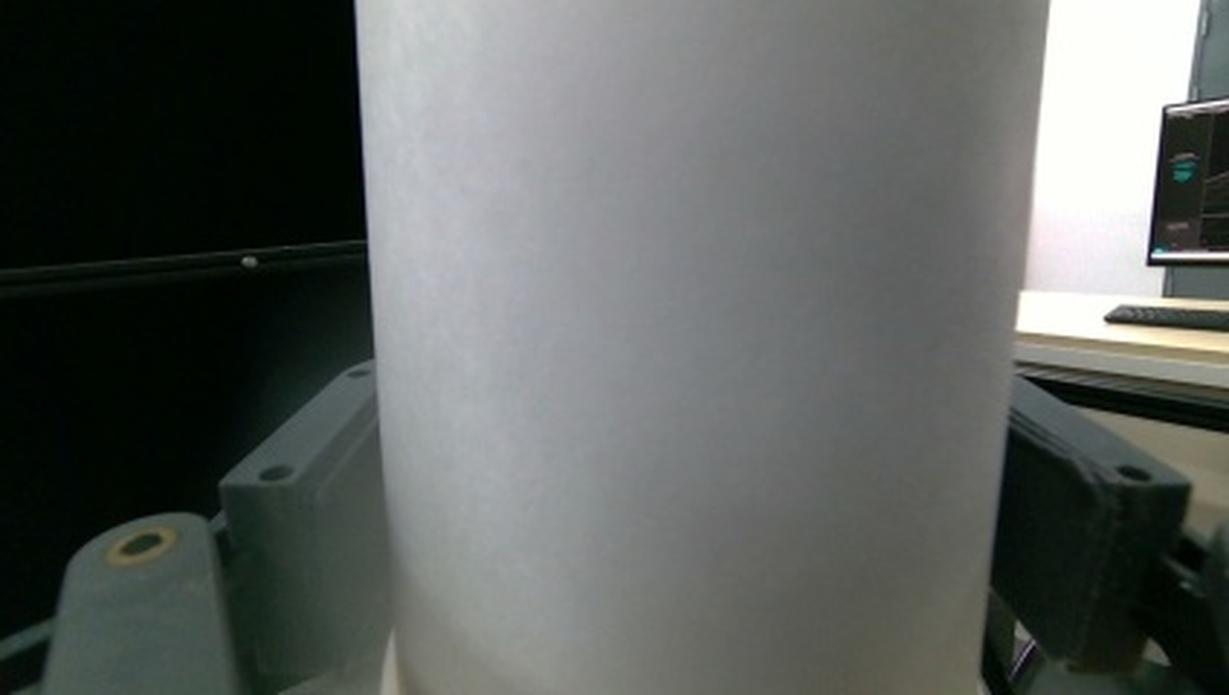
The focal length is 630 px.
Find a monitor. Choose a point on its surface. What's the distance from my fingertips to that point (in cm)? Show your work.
Where the fingertips would meet: pixel (663, 383), depth ≈ 11.2 cm
Monitor: pixel (1189, 180), depth ≈ 136.1 cm
Ahead = object depth - fingertip depth = 136.1 - 11.2 = 124.9 cm
Right of the fingertips ≈ 124.4 cm
Down from the fingertips ≈ -36.7 cm
Straight-line distance = √(ahead² + right² + down²) = √(124.9² + 124.4² + (-36.7)²) = 180.1 cm
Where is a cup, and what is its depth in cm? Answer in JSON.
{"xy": [697, 348], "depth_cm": 5.1}
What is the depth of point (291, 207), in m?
1.08
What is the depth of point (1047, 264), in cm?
359.4
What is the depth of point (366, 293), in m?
1.17
